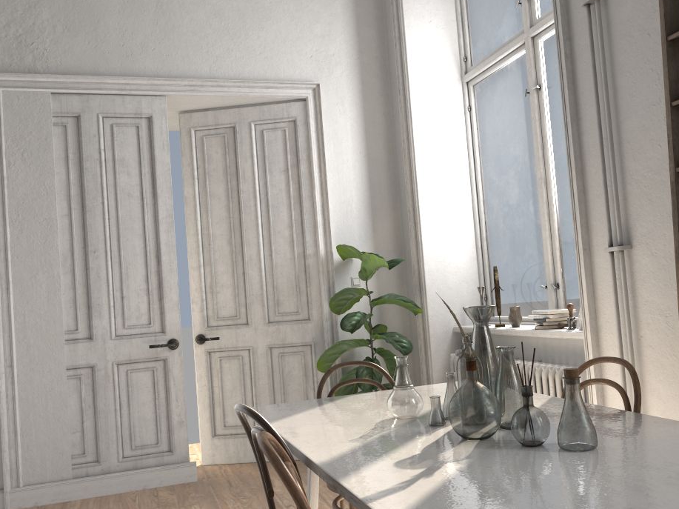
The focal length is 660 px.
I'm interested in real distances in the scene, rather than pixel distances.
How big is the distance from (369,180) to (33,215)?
249 cm

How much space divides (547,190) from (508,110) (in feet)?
2.49

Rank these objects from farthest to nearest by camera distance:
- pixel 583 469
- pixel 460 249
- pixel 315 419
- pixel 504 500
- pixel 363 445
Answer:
pixel 460 249, pixel 315 419, pixel 363 445, pixel 583 469, pixel 504 500

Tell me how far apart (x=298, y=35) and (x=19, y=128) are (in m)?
2.17

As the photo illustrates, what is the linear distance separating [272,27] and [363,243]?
6.02 feet

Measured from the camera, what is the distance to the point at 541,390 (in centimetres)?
380

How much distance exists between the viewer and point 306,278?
5.15m

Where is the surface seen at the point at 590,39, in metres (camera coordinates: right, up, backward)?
(1.17, 1.00, -3.06)

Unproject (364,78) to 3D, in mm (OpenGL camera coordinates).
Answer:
(205, 1427, -5369)

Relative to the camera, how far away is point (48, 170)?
458 centimetres

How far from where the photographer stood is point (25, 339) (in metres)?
4.44

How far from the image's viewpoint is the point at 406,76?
16.7 feet

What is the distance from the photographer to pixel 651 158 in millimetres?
2798

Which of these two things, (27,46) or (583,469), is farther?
(27,46)

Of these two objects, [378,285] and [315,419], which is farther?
[378,285]

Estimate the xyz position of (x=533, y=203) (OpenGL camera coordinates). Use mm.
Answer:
(1320, 347, -4472)

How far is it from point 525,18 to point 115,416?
3.90 meters

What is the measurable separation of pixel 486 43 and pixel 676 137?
2.64m

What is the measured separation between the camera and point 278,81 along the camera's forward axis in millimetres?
5089

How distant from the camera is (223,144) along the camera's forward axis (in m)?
5.28

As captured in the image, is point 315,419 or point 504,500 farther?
point 315,419

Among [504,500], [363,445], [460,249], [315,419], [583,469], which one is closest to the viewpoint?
[504,500]

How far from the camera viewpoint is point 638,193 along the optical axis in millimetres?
2875
